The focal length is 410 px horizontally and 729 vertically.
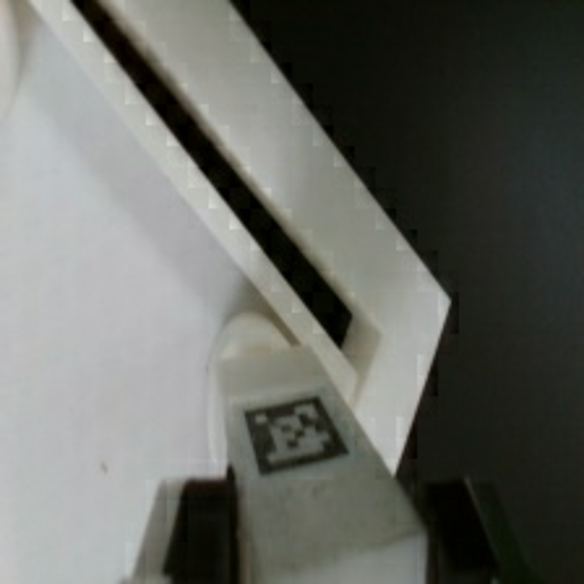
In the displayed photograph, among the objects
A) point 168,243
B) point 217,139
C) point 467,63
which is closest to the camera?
point 217,139

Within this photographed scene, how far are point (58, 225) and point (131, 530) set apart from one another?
0.067 meters

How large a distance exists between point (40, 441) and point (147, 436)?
0.036 m

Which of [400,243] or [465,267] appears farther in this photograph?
[465,267]

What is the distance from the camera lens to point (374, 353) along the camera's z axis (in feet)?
0.467

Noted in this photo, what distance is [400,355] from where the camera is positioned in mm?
144

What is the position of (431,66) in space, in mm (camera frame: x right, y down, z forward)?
(56, -52, 172)

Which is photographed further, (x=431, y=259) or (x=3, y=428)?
(x=431, y=259)

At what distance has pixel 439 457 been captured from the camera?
0.180 m

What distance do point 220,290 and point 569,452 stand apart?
0.170 metres

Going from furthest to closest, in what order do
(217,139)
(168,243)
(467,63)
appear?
1. (467,63)
2. (168,243)
3. (217,139)

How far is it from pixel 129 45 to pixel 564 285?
0.193m

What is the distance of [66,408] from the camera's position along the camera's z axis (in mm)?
147

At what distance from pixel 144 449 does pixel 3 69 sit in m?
0.085

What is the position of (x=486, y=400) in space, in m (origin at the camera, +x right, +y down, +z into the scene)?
(0.085, 0.028, 0.185)

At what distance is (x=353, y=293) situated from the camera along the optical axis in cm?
14.0

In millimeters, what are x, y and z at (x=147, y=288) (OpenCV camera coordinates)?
(-55, 0, 151)

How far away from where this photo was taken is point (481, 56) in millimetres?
177

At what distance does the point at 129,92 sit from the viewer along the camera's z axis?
0.432 ft

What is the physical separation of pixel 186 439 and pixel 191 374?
14 mm

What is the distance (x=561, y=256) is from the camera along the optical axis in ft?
0.625

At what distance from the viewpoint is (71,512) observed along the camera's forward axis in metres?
0.149

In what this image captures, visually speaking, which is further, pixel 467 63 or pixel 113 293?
pixel 467 63
